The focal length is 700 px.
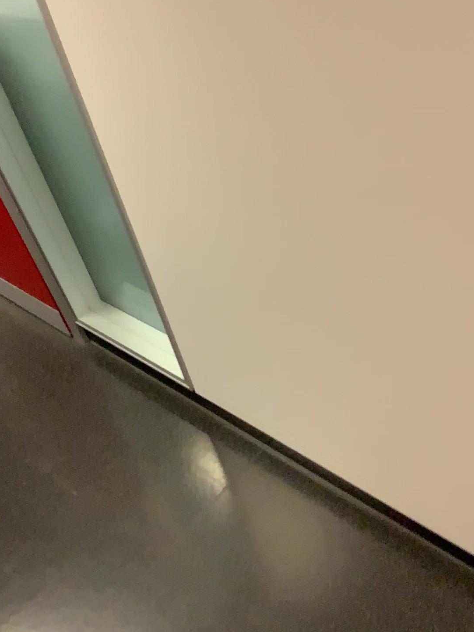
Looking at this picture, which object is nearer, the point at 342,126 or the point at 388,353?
the point at 342,126

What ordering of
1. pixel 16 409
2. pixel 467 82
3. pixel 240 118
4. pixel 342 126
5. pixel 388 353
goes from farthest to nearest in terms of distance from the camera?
pixel 16 409, pixel 388 353, pixel 240 118, pixel 342 126, pixel 467 82

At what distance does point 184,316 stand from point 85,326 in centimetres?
63

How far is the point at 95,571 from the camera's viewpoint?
139cm

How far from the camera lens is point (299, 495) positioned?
4.65 feet

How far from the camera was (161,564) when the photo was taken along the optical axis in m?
1.37

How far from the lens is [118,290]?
171 centimetres

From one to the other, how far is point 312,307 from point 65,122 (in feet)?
2.29

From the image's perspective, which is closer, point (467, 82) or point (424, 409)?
point (467, 82)

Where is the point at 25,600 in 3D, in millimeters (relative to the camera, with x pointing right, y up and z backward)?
(-424, -572, -1375)

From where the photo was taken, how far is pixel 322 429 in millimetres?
1261

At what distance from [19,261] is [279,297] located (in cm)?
108

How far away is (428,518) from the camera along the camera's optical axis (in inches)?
47.1

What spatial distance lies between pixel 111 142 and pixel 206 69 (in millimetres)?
319

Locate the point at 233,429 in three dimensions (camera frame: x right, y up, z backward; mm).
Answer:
(-8, -257, -1576)

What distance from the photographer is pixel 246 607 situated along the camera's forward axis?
1.27 metres

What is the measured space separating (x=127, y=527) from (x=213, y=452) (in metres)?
0.25

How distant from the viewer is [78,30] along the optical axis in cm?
100

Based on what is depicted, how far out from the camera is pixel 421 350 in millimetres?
925

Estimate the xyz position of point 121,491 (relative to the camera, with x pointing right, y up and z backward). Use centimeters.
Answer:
(-26, -39, -153)

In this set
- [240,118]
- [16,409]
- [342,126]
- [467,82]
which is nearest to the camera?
[467,82]

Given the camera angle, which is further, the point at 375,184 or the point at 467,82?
the point at 375,184

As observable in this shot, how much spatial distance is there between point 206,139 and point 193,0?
0.19 meters
